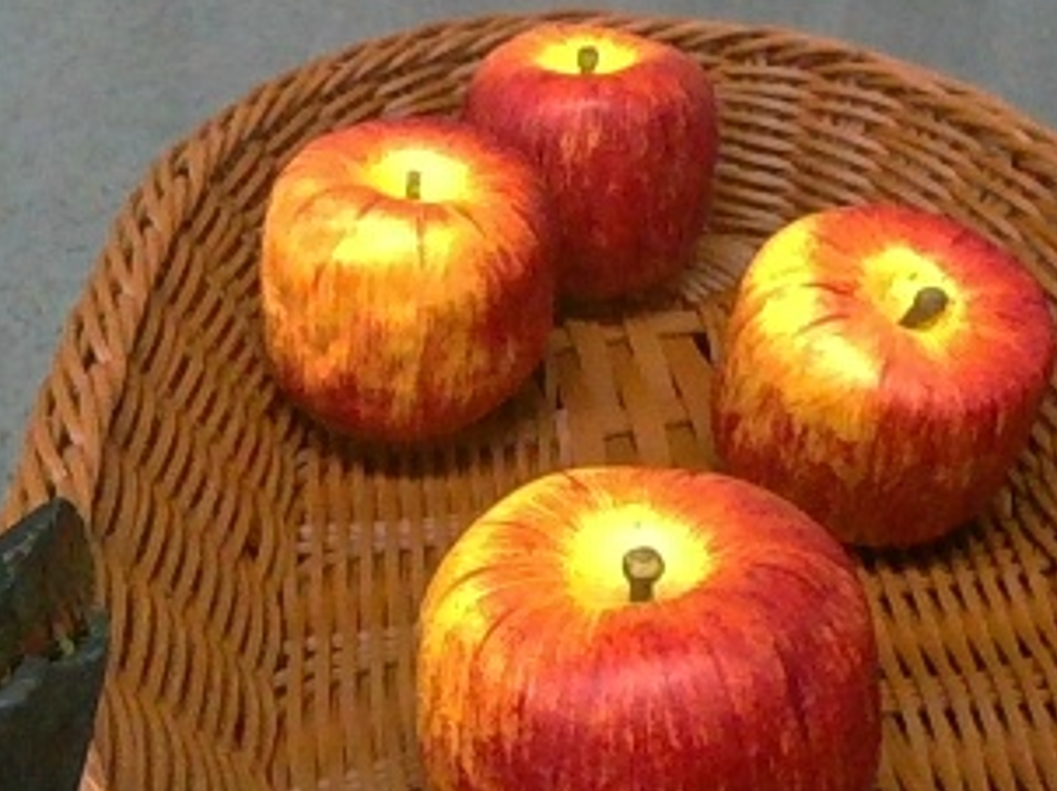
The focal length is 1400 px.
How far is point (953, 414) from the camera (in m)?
0.27
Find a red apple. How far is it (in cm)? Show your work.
Position in the image: (610, 110)
Endpoints: (548, 26), (681, 272)
Size in the image = √((681 − 548)² + (272 − 26)²) = 280 px
Physical size ≈ 7.5 cm
Depth = focal length × physical size ÷ size in the image = 1400 × 7.5 ÷ 280 = 37.5 cm
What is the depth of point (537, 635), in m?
0.20
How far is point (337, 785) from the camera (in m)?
0.25
